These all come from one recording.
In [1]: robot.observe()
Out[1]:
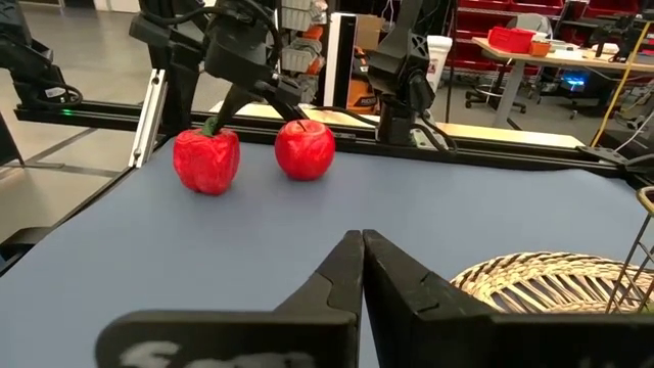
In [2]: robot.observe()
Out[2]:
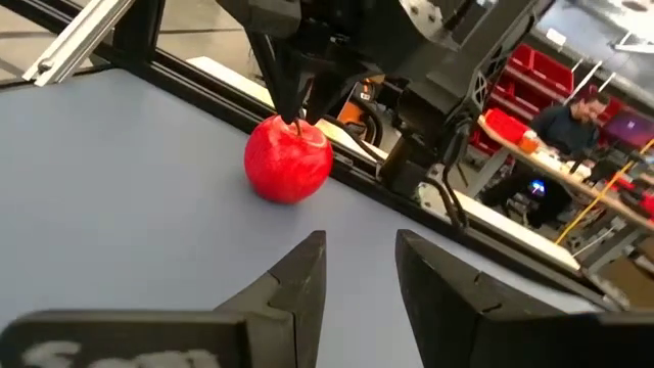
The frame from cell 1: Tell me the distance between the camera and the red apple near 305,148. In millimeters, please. 413
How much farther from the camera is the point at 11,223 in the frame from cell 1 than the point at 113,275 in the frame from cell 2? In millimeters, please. 1348
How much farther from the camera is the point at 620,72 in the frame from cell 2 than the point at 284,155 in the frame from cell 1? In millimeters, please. 3080
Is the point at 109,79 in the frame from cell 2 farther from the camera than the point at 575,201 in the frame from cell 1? No.
